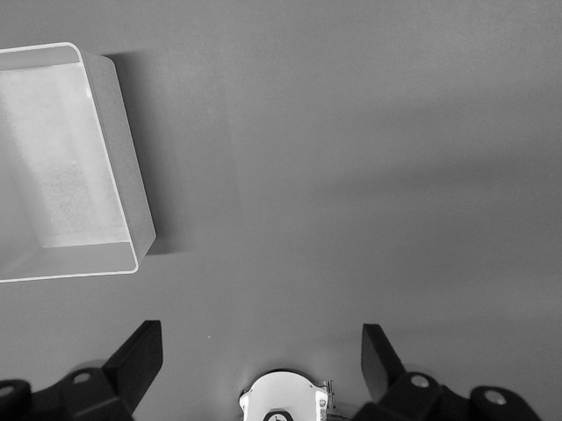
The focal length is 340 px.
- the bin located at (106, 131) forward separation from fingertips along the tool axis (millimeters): 315
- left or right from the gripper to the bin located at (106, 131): left
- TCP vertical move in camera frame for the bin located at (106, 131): up
